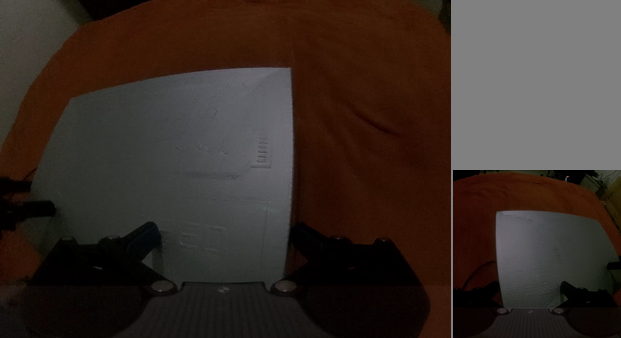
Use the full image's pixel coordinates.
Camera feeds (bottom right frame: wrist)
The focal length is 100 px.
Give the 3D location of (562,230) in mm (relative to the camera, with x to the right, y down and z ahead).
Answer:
(51, -46, 182)

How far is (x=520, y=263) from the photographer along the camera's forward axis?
0.434 ft

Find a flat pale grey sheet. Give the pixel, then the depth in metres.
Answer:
(544, 254), 0.147 metres

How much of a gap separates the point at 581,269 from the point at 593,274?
33 millimetres

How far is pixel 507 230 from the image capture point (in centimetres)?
15.3

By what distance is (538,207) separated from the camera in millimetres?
367

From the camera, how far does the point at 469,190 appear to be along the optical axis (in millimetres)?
328

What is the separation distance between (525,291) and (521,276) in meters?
0.021

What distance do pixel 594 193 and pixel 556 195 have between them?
0.756 metres

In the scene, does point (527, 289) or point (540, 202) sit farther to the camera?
point (540, 202)

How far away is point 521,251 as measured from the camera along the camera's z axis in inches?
5.54

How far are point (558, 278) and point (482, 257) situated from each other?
20.4cm

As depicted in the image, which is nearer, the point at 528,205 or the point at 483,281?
the point at 483,281

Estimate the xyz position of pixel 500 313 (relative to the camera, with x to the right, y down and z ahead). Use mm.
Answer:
(-24, 39, 51)

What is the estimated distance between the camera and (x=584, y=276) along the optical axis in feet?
0.503

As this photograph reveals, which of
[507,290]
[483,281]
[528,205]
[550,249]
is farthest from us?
[528,205]

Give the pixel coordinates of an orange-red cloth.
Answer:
[466, 221]

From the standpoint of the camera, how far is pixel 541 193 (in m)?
0.428

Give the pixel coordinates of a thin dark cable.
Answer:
[473, 273]

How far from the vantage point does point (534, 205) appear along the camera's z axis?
1.207 feet
